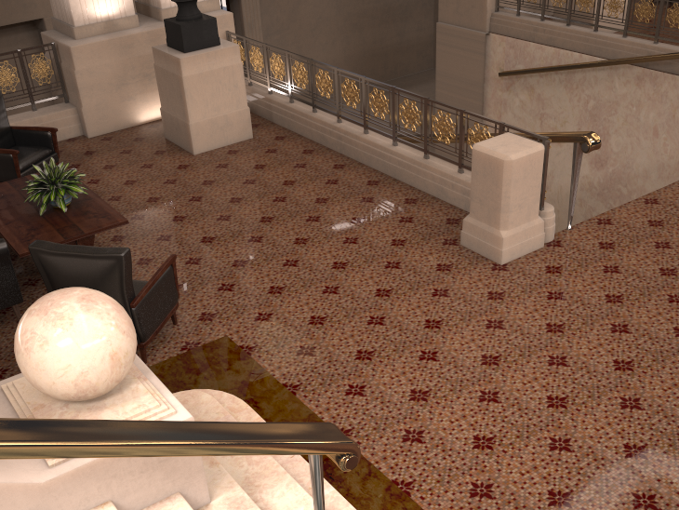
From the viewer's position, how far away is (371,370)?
5028 millimetres

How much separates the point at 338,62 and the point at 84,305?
17.1m

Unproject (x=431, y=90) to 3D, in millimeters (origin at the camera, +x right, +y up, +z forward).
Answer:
(2131, 3795, 19840)

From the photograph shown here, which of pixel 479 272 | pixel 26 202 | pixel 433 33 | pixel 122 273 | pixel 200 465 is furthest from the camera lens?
pixel 433 33

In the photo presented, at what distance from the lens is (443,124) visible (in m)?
7.03

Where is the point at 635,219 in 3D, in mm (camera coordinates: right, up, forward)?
(2348, 274, 6659)

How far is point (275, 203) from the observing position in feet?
24.1

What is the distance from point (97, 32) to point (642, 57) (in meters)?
6.17

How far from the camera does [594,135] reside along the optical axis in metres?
6.15

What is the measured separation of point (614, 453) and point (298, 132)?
18.1ft

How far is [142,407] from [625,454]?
2512 mm

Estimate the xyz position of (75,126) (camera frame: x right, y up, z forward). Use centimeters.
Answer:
(-292, 141, 921)

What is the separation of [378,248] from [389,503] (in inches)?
109

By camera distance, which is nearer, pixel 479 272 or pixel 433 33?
pixel 479 272

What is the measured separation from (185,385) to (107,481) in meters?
1.71

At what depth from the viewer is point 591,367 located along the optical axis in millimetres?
4944

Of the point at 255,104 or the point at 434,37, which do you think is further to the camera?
the point at 434,37

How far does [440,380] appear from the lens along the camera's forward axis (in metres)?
4.91

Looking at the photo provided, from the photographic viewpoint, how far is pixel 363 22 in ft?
64.8

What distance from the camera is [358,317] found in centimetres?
558

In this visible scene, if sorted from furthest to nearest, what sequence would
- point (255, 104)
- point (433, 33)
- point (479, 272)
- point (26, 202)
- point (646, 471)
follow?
point (433, 33) → point (255, 104) → point (26, 202) → point (479, 272) → point (646, 471)

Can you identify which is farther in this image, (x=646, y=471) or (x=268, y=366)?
(x=268, y=366)

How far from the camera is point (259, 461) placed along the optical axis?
4.12 meters
